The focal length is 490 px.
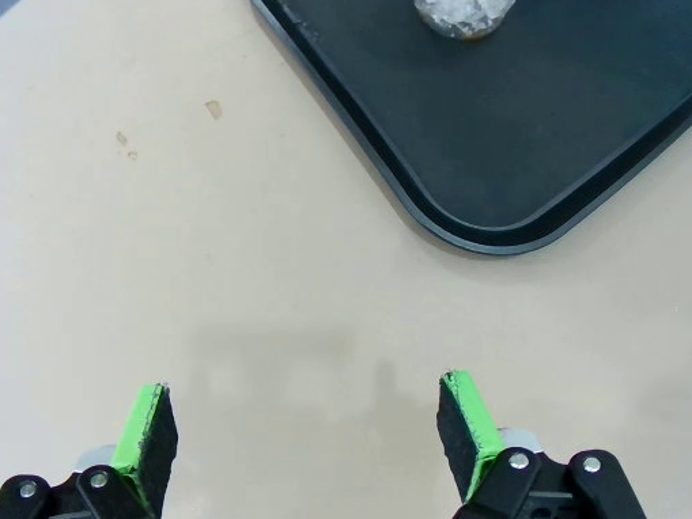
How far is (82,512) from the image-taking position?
84 millimetres

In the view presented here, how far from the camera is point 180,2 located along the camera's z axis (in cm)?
26.9

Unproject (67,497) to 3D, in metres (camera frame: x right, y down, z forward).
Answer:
(-0.061, 0.053, 0.087)

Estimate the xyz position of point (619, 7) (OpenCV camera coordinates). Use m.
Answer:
(0.177, -0.161, 0.254)

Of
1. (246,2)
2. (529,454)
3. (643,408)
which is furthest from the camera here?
(246,2)

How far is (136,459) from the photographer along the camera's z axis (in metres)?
0.098

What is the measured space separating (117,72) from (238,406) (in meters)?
0.211

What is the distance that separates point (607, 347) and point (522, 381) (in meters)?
0.052

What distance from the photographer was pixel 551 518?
0.092 metres

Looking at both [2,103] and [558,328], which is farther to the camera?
[2,103]

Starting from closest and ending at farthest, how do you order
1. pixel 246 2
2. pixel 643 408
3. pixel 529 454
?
pixel 529 454
pixel 643 408
pixel 246 2

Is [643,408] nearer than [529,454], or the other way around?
[529,454]

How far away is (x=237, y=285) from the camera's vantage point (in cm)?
25.1

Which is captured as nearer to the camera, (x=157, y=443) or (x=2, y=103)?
(x=157, y=443)

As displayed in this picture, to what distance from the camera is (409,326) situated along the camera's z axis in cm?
24.5

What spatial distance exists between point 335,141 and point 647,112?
0.616ft

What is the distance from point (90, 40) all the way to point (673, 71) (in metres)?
0.376

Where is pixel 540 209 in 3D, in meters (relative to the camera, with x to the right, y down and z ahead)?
(0.102, -0.026, 0.245)

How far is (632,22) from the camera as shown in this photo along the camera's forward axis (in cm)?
25.3

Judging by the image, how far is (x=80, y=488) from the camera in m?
0.086

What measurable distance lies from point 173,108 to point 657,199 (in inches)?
11.21

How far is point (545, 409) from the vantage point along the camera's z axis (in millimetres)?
238

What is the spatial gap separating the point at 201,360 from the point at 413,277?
118 mm
